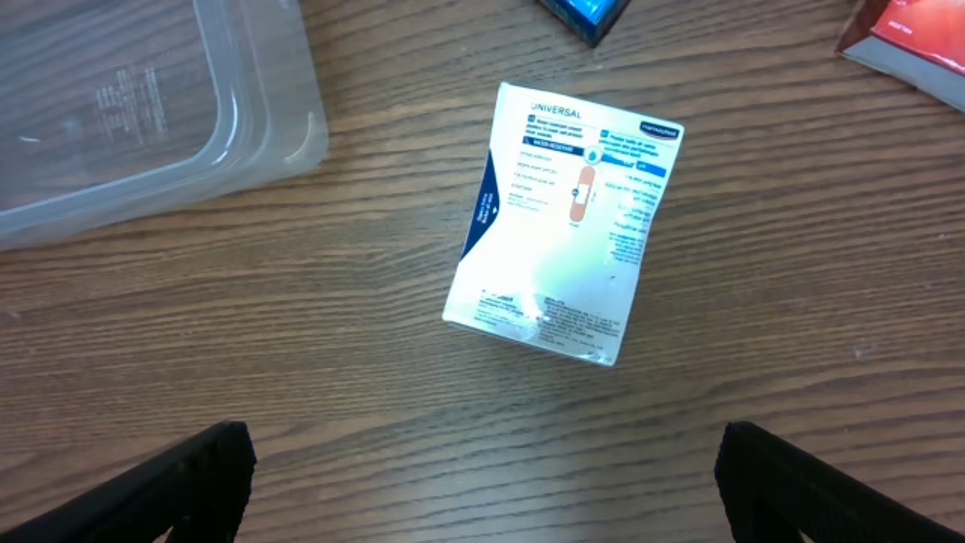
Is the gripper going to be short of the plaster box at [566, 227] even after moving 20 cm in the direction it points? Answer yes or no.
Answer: No.
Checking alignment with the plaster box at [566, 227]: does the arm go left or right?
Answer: Right.
